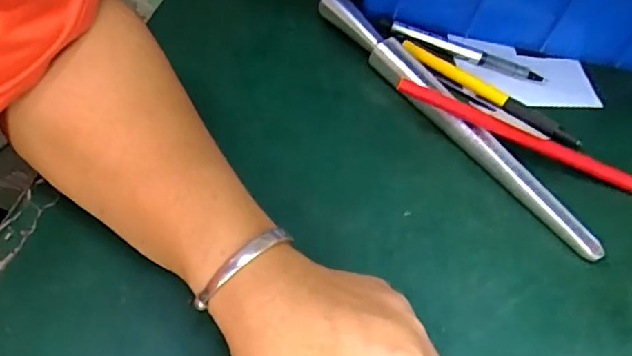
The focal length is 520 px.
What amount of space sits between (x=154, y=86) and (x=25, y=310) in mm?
127

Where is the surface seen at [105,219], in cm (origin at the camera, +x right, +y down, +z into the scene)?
(-10.6, 2.1, 25.3)

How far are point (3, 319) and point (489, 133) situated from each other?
28.8 centimetres

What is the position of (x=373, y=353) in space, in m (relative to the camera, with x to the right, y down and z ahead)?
(0.021, 0.064, 0.196)

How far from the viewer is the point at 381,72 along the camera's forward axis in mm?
369

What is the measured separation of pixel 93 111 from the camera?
235mm

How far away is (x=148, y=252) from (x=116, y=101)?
0.242 ft

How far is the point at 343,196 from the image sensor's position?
30.8 cm

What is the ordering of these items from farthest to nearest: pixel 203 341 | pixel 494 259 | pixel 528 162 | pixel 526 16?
pixel 526 16
pixel 528 162
pixel 494 259
pixel 203 341

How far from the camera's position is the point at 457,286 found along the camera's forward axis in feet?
0.93

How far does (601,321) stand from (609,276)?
2.9 cm

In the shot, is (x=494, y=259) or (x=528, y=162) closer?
(x=494, y=259)

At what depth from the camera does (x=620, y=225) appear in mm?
327

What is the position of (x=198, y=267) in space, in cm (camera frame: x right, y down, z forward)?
(-5.0, 3.8, 21.7)

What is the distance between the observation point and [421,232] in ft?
0.98

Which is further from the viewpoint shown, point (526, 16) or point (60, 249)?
point (526, 16)

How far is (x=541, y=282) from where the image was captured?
298 mm

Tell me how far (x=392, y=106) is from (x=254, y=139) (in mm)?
101

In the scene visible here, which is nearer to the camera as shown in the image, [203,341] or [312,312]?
[312,312]

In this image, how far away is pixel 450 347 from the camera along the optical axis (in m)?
0.27

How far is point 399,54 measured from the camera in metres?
0.36

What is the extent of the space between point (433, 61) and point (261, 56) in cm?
12.4

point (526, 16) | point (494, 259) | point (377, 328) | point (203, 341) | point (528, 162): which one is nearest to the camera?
point (377, 328)
